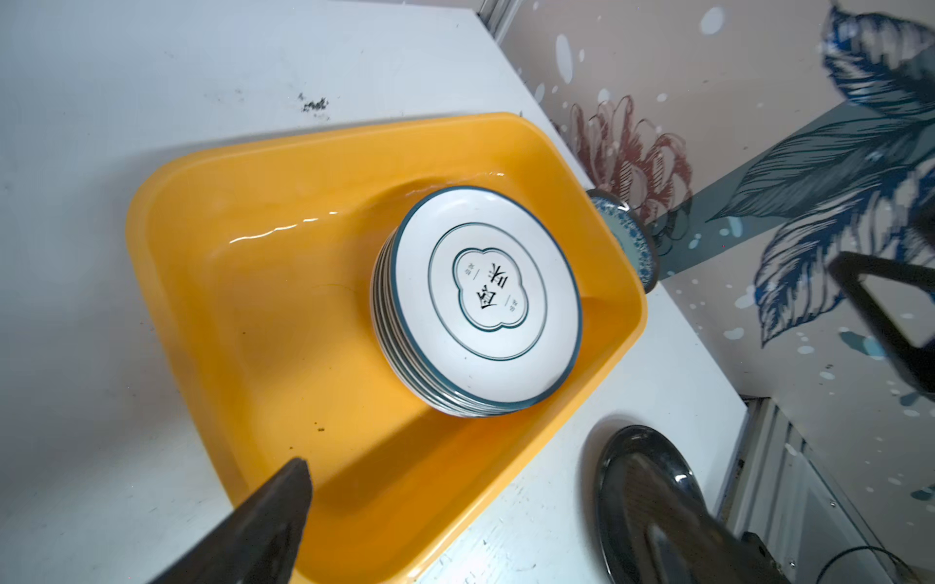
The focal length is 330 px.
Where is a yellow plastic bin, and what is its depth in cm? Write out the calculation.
Location: (261, 226)
Edge pixels: (191, 415), (608, 230)
Apparent span = sqrt((608 - 191)^2 + (415 - 230)^2) = 456 px
Actual span: about 35.2 cm
Distance = focal length * actual span / apparent span = 330 * 35.2 / 456 = 25.5 cm
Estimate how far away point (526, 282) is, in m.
0.301
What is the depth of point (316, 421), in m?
0.226
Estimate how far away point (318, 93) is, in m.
0.334
